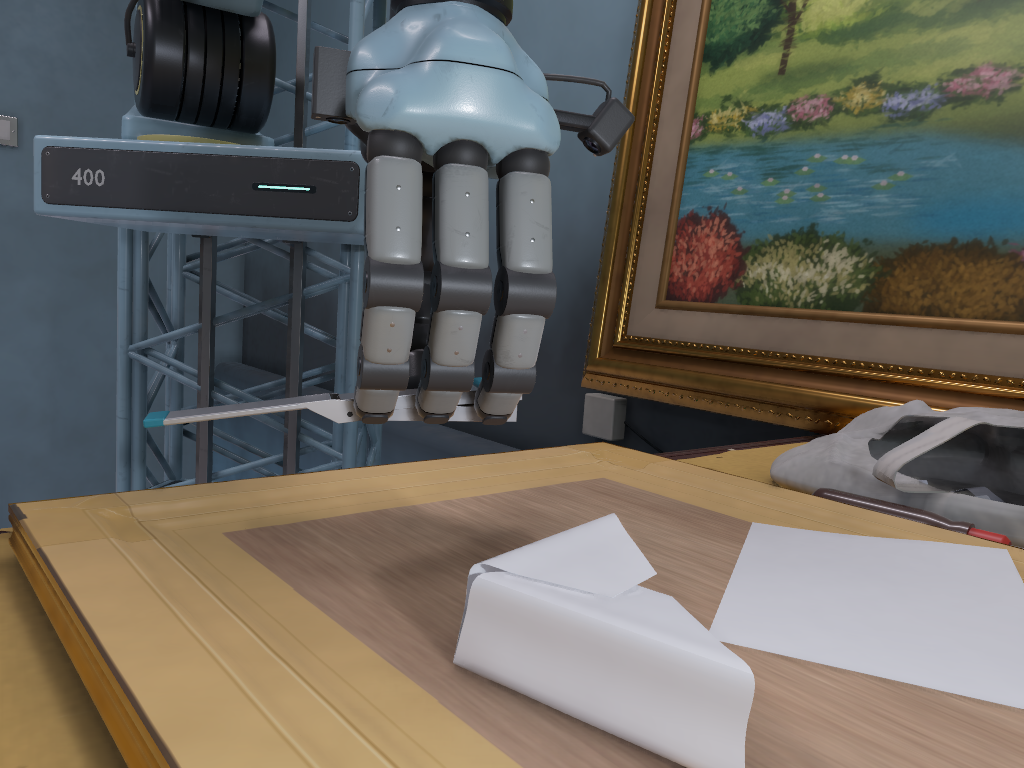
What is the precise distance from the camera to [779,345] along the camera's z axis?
99.1 centimetres

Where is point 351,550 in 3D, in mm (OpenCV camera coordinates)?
(-76, 79, 368)

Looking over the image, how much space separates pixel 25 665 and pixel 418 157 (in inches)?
9.94

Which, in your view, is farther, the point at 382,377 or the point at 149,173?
the point at 149,173

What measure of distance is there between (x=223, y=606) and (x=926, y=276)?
839 mm

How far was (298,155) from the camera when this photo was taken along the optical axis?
0.752 meters

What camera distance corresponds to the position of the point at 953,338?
835 mm

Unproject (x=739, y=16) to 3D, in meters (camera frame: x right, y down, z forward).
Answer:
(0.321, -0.518, 1.091)

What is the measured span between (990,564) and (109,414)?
106.80 inches

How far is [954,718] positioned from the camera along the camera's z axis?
249 mm

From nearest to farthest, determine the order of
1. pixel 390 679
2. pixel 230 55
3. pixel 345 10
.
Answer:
pixel 390 679, pixel 230 55, pixel 345 10

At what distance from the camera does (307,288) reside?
38.71 inches

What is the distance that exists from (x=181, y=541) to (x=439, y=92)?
237 millimetres

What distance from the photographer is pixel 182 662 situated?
0.784 ft

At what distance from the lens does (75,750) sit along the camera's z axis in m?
0.237

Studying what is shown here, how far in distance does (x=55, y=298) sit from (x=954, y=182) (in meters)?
2.507

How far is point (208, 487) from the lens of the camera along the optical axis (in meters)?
0.438

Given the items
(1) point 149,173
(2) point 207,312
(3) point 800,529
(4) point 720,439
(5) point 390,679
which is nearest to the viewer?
(5) point 390,679

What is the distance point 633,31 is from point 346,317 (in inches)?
26.38

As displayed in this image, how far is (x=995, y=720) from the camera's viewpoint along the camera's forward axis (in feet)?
0.818

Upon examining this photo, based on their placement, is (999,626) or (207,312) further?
(207,312)

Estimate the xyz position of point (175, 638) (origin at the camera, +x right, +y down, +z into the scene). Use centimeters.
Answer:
(-11.1, 8.4, 25.5)

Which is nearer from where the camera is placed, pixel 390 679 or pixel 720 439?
pixel 390 679
